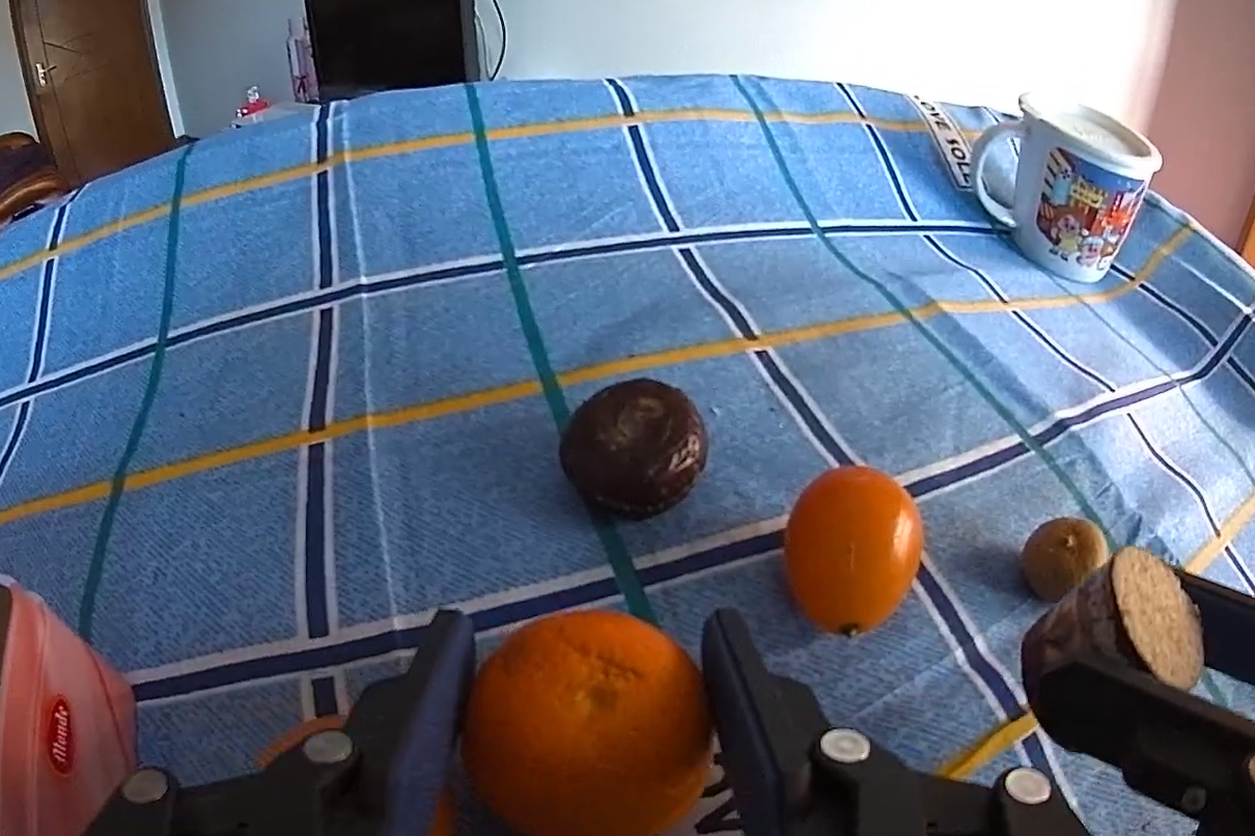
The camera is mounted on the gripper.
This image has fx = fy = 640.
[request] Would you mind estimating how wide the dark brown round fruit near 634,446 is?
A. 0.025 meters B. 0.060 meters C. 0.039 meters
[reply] C. 0.039 meters
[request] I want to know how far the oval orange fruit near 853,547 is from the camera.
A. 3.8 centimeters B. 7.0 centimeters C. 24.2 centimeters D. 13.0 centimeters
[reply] D. 13.0 centimeters
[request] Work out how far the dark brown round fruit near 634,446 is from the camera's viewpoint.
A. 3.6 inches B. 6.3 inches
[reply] B. 6.3 inches
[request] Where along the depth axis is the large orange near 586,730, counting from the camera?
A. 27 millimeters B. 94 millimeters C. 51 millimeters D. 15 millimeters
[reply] B. 94 millimeters
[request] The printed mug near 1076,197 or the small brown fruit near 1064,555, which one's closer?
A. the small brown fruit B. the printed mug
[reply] A. the small brown fruit
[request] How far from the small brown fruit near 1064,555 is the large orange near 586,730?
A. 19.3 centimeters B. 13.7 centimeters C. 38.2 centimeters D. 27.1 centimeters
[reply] B. 13.7 centimeters
